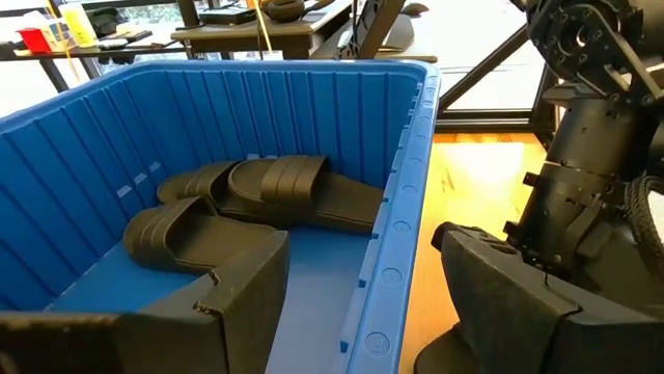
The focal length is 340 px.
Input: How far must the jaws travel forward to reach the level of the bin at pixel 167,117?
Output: 0.321 metres.
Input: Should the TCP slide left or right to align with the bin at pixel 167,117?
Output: Left.
